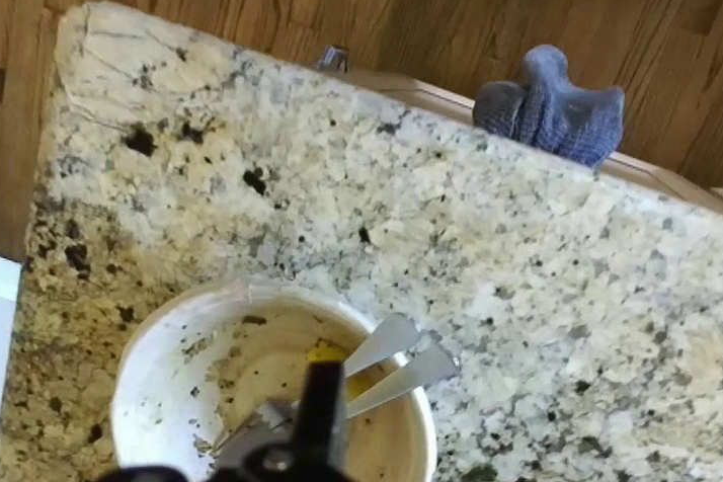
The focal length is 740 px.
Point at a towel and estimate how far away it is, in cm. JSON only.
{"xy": [551, 116], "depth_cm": 53.8}
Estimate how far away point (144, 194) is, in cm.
48.6
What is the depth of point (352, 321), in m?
0.420
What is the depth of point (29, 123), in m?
1.488
